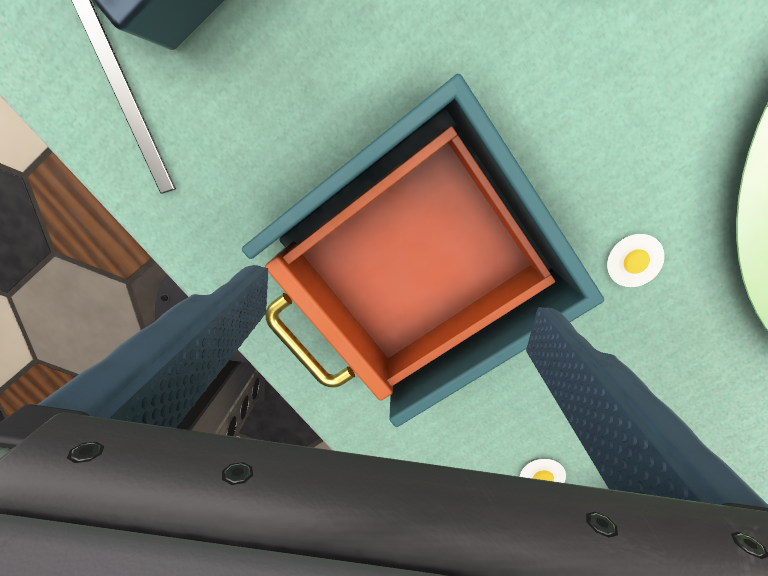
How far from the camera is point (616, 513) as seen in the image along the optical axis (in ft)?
0.23

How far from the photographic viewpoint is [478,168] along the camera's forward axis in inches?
12.95

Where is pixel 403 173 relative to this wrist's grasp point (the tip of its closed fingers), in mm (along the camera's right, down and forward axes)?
(7, -99, 125)

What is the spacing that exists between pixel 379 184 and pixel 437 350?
0.15m

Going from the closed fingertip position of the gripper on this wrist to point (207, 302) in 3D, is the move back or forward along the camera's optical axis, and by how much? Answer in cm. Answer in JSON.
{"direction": "back", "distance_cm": 5.4}

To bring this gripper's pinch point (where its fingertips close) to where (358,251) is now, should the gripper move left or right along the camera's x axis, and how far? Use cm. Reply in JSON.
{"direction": "left", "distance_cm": 3.1}

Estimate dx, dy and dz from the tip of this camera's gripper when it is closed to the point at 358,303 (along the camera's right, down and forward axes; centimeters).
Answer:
(-3.2, 0.4, 20.6)

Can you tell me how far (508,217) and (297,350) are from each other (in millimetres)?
215

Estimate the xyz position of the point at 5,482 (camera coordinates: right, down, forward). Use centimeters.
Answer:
(-5.3, 2.7, 6.1)

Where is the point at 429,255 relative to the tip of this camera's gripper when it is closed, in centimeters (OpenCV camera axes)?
(3.4, -4.1, 18.8)

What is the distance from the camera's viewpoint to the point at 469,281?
402mm

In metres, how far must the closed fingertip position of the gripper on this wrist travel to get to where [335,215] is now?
0.17

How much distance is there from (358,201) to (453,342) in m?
0.15

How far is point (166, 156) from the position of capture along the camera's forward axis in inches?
15.63

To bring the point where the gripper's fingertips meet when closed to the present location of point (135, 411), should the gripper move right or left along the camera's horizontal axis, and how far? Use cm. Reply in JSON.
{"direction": "left", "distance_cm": 6.7}

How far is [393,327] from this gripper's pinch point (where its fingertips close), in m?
0.21

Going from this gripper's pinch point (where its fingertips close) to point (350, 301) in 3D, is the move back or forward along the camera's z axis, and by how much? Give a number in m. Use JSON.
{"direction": "forward", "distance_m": 0.205}

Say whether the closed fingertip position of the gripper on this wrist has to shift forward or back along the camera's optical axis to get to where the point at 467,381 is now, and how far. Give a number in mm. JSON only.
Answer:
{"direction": "forward", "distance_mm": 155}

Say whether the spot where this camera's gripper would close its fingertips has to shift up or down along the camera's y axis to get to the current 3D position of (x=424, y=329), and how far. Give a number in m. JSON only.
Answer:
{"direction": "down", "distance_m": 0.030}

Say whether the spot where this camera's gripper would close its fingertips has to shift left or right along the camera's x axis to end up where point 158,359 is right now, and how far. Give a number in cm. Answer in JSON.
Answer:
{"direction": "left", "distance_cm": 6.8}
